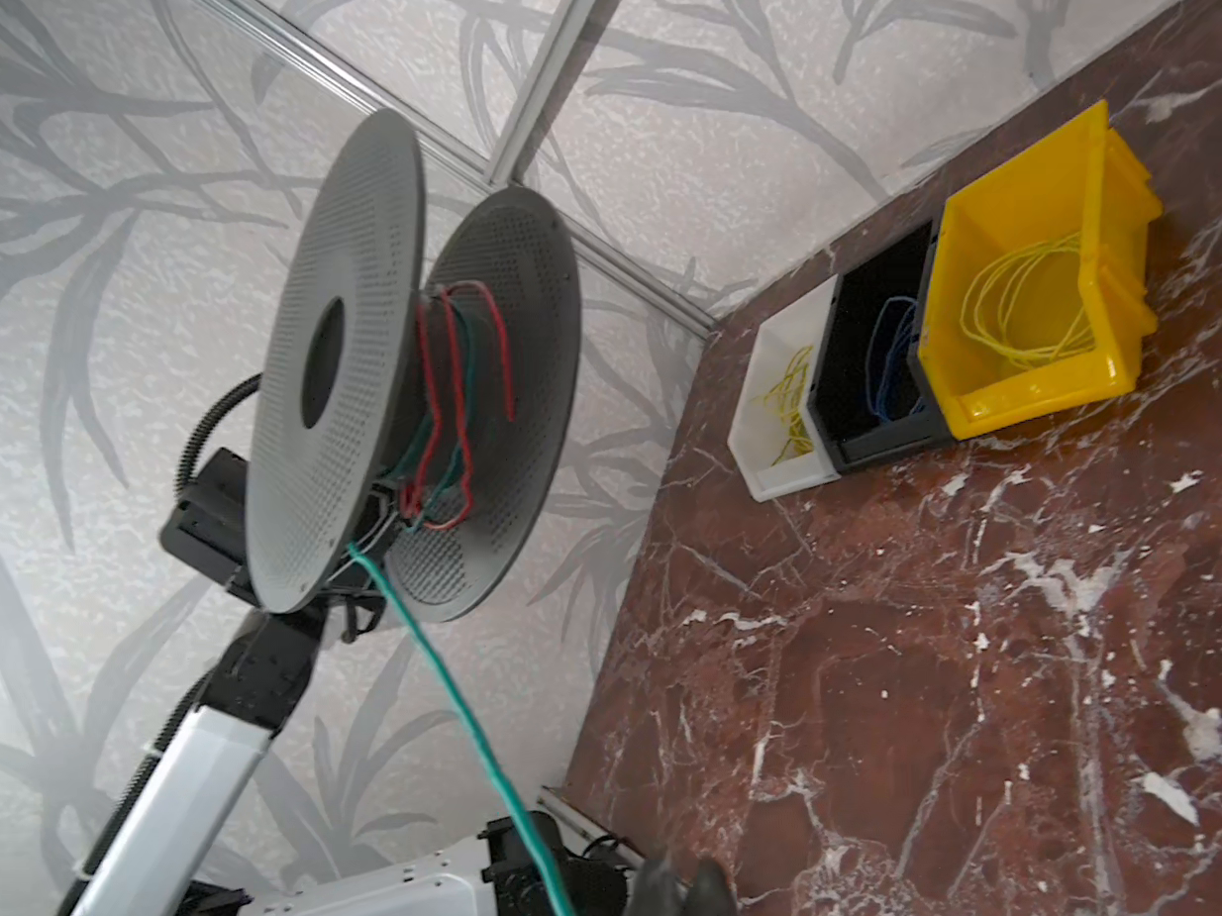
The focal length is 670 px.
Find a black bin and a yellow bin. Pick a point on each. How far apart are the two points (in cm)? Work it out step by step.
Black bin: pixel (859, 439), depth ≈ 56.5 cm
Yellow bin: pixel (1017, 199), depth ≈ 49.0 cm
Difference in the image plane ≈ 18.4 cm
Depth difference = 56.5 − 49.0 = 7.5 cm
Distance = √(difference in the image plane² + depth difference²) = √(18.4² + 7.5²) = 19.9 cm
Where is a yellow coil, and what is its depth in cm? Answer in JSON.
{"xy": [1004, 277], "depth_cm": 50.6}
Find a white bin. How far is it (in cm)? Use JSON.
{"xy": [792, 332], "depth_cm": 71.3}
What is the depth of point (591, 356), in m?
1.06
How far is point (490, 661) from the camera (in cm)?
93.2
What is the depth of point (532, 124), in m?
0.85
